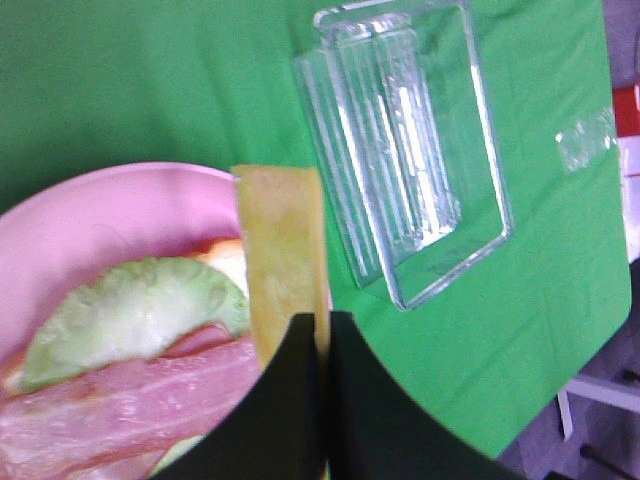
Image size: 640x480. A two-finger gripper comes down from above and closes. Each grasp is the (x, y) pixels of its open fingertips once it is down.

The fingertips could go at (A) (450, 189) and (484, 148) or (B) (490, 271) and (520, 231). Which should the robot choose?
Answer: A

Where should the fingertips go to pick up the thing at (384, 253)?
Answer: [[425, 231], [443, 291]]

